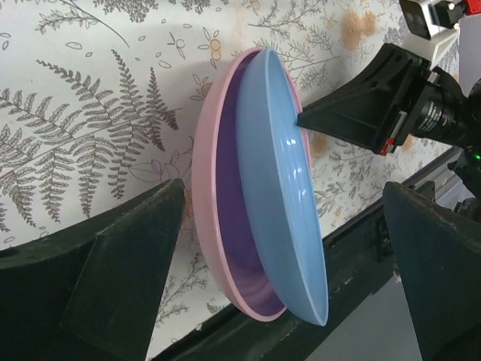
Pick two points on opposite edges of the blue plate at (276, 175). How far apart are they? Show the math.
Actual span: about 15.2 cm
Opposite edges: (255, 56), (299, 316)
Span in the image = sqrt((299 - 255)^2 + (316 - 56)^2) = 264 px
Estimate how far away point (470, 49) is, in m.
0.703
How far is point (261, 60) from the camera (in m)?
0.212
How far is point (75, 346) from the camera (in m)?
0.076
